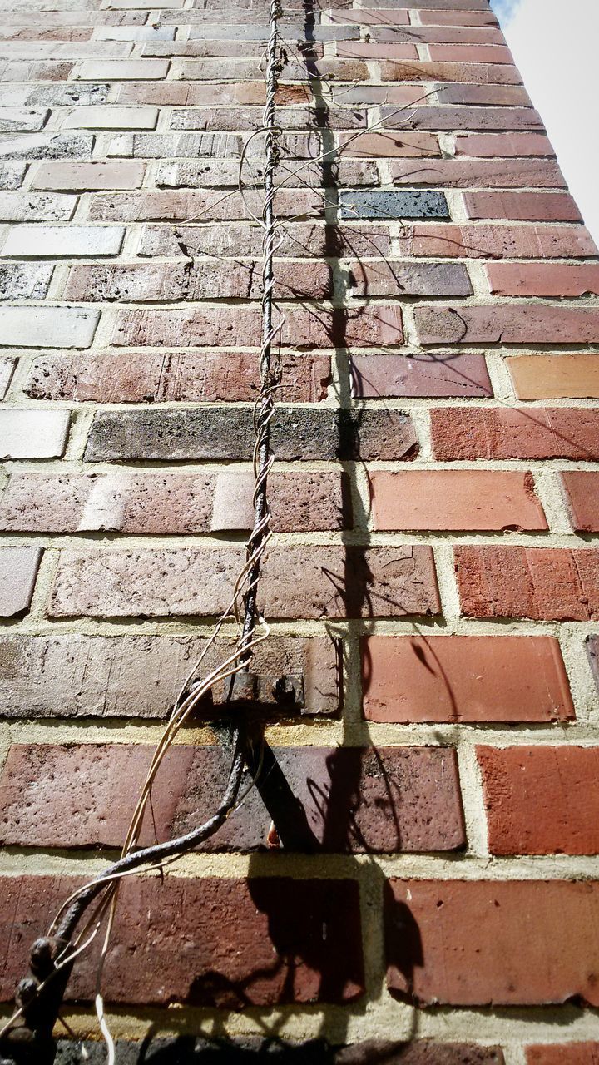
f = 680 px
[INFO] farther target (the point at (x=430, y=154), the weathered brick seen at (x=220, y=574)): The point at (x=430, y=154).
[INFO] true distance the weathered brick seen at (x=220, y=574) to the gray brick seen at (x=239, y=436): 9.4 centimetres.
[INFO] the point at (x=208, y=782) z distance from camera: 34.0 centimetres.
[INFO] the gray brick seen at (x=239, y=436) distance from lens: 42.6 centimetres.
